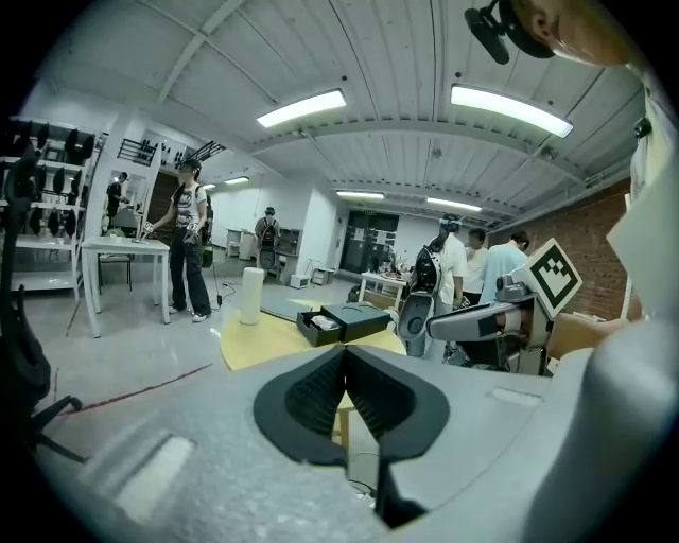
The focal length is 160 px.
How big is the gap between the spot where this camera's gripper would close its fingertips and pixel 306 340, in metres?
0.382

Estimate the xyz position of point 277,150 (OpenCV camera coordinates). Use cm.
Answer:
(-137.4, -251.4, 283.8)

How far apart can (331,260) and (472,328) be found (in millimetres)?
4870

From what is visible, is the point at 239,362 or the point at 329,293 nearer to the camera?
the point at 239,362

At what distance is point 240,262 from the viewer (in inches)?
140.94

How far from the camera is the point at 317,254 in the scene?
4.339 metres

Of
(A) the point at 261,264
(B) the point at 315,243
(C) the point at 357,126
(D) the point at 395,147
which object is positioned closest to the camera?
(C) the point at 357,126

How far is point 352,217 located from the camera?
4940 millimetres

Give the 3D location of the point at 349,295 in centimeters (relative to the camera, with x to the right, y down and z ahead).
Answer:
(14.3, 51.4, 291.6)

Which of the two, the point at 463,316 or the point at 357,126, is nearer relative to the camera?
the point at 463,316

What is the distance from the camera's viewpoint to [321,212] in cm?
413.2

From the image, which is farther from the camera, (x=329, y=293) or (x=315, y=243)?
(x=315, y=243)

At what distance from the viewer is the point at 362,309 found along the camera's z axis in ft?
2.061

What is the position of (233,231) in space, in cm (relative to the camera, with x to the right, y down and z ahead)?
(-308.8, -102.8, 403.5)

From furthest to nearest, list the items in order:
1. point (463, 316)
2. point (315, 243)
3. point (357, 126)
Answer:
point (315, 243), point (357, 126), point (463, 316)

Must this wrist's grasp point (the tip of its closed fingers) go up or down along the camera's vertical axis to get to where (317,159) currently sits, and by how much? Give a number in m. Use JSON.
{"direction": "up", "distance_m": 2.428}

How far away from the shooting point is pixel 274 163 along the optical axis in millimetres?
3405

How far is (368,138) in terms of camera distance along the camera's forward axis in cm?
217.6

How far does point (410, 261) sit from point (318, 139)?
366.6 cm

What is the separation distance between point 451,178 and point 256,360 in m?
3.849

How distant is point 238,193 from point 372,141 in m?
4.631

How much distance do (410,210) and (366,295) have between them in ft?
10.764

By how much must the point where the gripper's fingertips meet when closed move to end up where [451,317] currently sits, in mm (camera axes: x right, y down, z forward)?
(120, 5, 52)

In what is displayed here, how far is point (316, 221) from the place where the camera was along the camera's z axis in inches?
158.23

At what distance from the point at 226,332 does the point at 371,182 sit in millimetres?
4223

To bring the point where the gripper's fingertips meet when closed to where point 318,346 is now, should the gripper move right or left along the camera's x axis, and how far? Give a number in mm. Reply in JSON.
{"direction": "left", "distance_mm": 72}

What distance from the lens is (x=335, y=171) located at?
353.5cm
